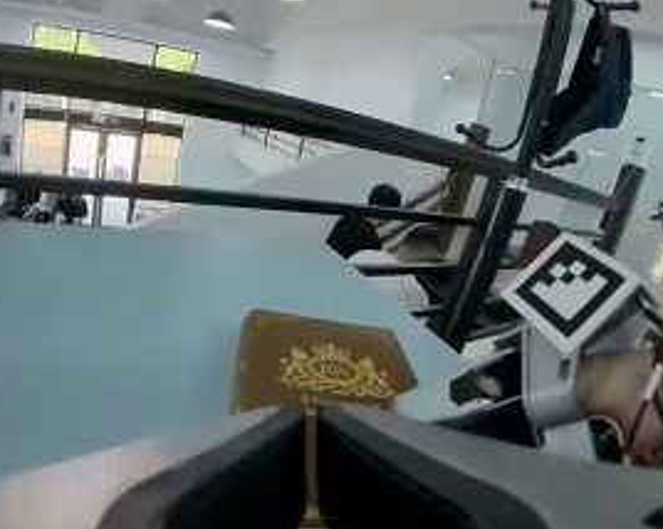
Question: How much more distant than the point at (359, 396) is the point at (18, 144)? Tell me briefly.
Answer: I'd say 4679 mm.

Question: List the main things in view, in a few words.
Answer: Book, gripper, coat stand, dark bag or garment, railing, patterned marker, people, glass doors, ceiling lamp

Question: please estimate depth for the brown book at pixel (320, 374)
Tell me briefly.
Answer: I'd estimate 314 mm.

Question: Need depth of the coat stand at pixel (557, 55) from the camera. Tell me briefly.
Answer: I'd say 568 mm.

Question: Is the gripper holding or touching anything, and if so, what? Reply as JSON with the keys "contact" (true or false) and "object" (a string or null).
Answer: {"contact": true, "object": "brown book with a gold crest"}

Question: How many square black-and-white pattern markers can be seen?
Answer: There is one black-and-white pattern marker.

